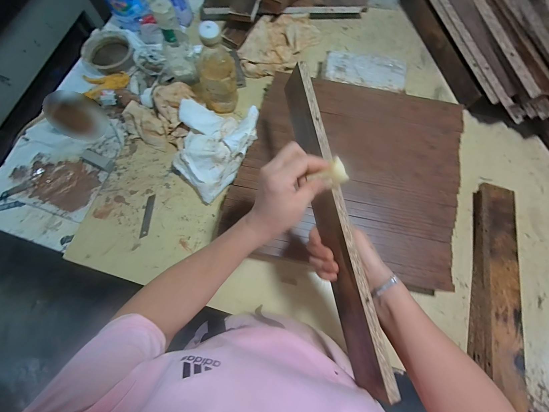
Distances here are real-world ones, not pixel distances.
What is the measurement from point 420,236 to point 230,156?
426 millimetres

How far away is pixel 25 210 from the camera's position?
1.892ft

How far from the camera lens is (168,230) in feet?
1.788

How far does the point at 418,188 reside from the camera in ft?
1.691

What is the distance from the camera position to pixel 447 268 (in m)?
0.463

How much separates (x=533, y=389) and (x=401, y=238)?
0.386 metres

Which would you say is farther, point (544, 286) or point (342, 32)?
point (342, 32)

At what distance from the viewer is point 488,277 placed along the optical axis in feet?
1.586

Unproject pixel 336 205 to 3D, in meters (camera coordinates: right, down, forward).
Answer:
(0.082, 0.000, 0.318)

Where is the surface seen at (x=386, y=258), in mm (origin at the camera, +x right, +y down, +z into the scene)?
(223, 105, 480)

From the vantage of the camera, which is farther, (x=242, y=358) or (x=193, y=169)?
(x=193, y=169)

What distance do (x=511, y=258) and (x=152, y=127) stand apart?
2.699ft

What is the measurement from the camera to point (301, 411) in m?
0.213

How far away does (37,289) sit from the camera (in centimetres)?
154.5

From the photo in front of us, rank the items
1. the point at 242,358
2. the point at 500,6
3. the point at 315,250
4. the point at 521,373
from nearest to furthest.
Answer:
1. the point at 242,358
2. the point at 315,250
3. the point at 521,373
4. the point at 500,6

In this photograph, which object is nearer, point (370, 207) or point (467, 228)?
point (370, 207)

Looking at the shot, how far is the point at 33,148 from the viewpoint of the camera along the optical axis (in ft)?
2.038

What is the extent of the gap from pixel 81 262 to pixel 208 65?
0.504 meters

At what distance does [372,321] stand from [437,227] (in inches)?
12.19

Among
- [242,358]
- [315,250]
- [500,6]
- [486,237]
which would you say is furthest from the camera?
[500,6]

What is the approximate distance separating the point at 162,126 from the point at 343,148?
0.423 m

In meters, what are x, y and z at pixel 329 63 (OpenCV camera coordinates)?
(0.141, -0.367, 0.619)

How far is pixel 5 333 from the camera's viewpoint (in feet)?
4.803
